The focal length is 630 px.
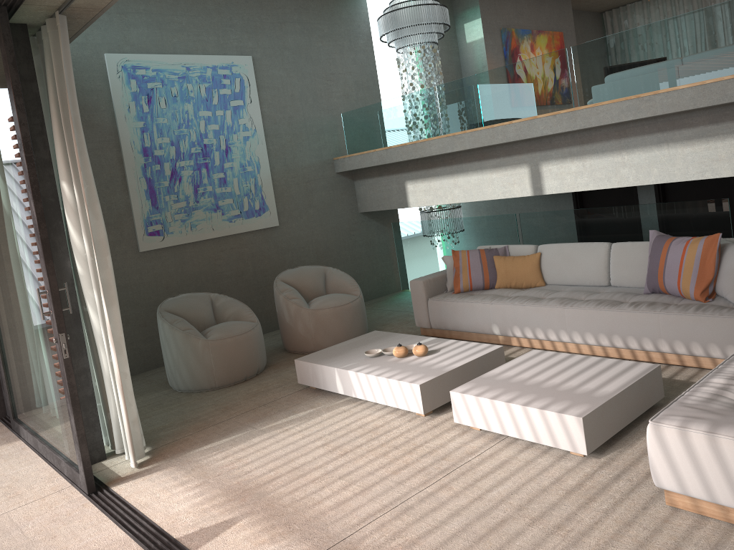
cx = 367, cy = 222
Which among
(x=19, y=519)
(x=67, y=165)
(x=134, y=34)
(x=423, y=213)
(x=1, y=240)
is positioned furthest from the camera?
(x=423, y=213)

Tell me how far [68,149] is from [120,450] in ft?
6.77

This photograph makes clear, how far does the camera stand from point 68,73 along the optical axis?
400 cm

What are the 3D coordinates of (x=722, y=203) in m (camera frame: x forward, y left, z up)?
(5.59, -3.14, 0.16)

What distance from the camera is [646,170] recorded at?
218 inches

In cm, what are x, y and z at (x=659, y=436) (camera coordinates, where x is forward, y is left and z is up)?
(269, -124, -91)

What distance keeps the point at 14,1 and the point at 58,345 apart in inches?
78.9

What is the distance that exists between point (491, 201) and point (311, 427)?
17.6ft

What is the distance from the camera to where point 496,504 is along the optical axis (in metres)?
3.00

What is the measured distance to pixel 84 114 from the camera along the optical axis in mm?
6285

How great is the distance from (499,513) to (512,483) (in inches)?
11.1

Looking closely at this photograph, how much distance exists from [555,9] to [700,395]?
9433 millimetres

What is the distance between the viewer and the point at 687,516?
2.67m

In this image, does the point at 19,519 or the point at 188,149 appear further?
the point at 188,149

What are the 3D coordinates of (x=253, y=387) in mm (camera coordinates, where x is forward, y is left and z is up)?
(5456, 979, -1424)

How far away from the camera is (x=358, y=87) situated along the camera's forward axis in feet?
28.4

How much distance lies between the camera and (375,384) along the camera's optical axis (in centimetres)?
444

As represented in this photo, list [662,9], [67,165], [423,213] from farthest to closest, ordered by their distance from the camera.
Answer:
[662,9] → [423,213] → [67,165]

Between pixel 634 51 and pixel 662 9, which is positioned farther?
pixel 662 9

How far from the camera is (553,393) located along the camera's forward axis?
3607mm

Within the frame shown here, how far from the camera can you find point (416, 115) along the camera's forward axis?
735 cm

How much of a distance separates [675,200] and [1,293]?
6.75 meters

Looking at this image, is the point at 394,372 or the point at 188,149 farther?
the point at 188,149
